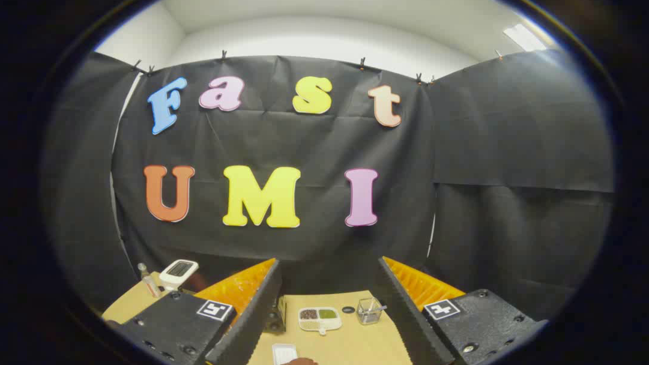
the spot at (x=419, y=196) camera range: 90 cm.
3D distance between the spot at (x=322, y=137) and the square black-and-white marker at (x=214, y=310): 88 cm.
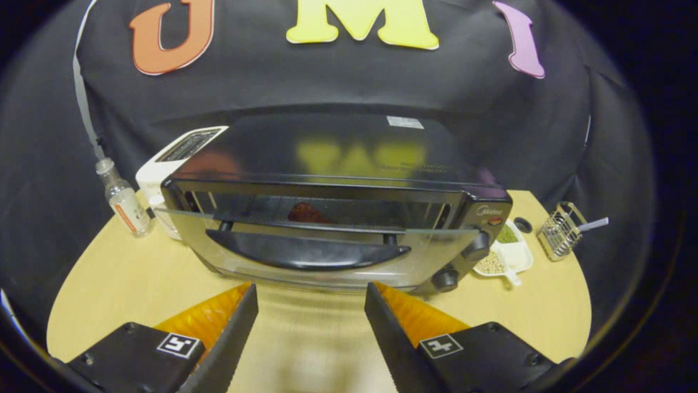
the pale wooden counter at (x=308, y=366) camera range: 19 cm.
3D distance between the pale wooden counter at (x=308, y=366) and the spot at (x=394, y=57): 65 cm.
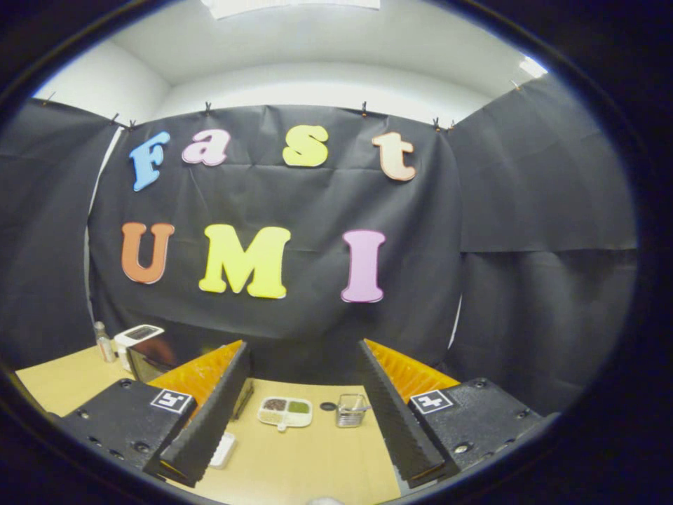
the spot at (x=493, y=242) camera range: 66 cm.
3D distance between the spot at (x=212, y=125) and the white divided plate at (x=284, y=411): 139 cm.
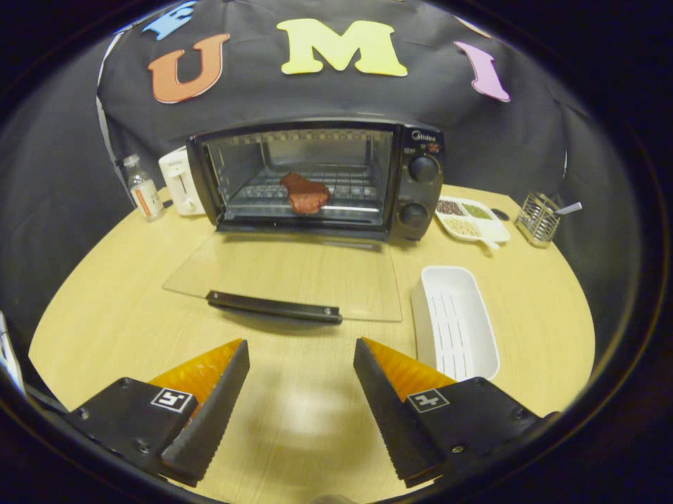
the spot at (x=480, y=282) camera range: 28 cm.
3D distance between the spot at (x=254, y=326) and the worktop at (x=116, y=281): 30 cm.
